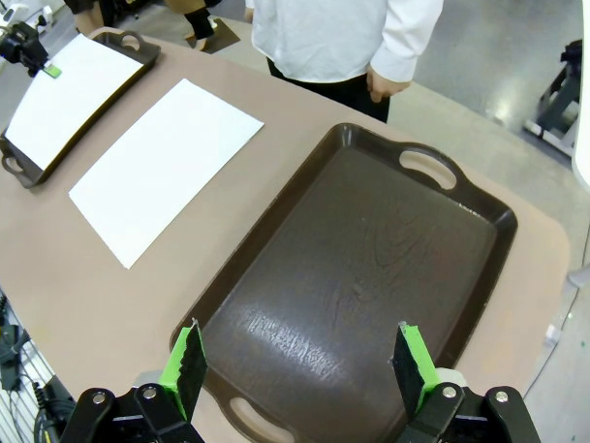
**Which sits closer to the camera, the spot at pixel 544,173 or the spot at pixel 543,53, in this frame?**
spot at pixel 544,173

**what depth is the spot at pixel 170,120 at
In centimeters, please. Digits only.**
55.9

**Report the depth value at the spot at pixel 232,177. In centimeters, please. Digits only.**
49.5

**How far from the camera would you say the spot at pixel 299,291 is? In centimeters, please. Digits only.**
41.0

